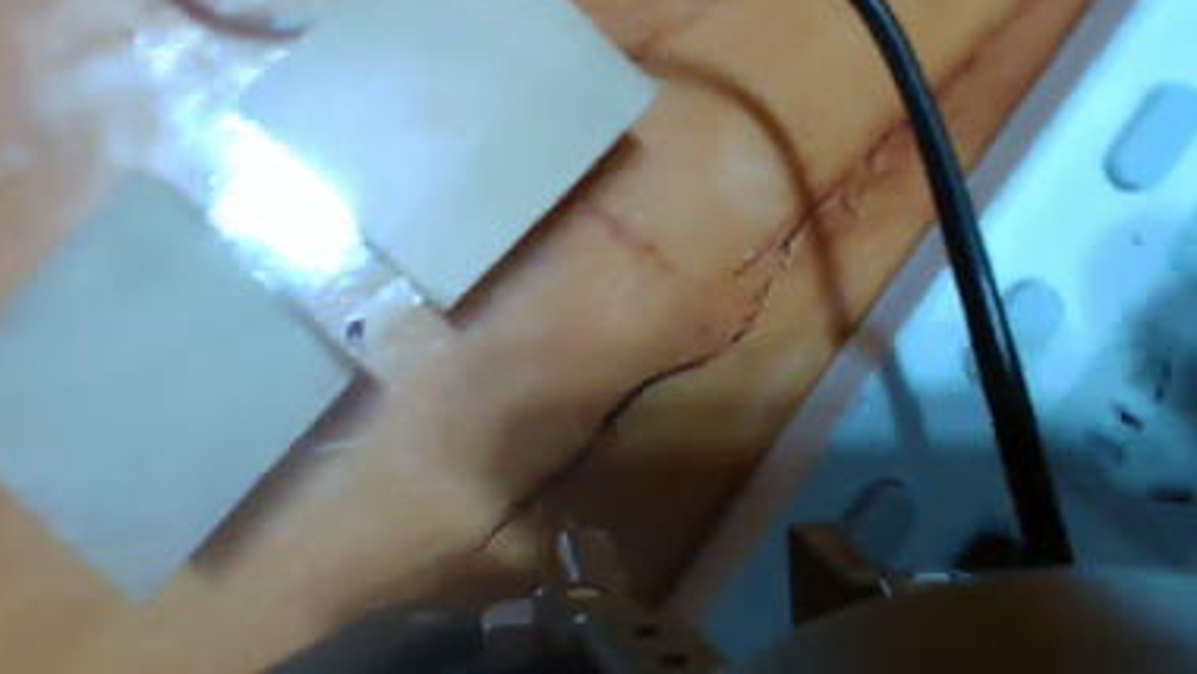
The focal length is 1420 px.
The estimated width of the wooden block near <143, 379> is 5 cm.
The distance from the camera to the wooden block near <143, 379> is 22 cm.
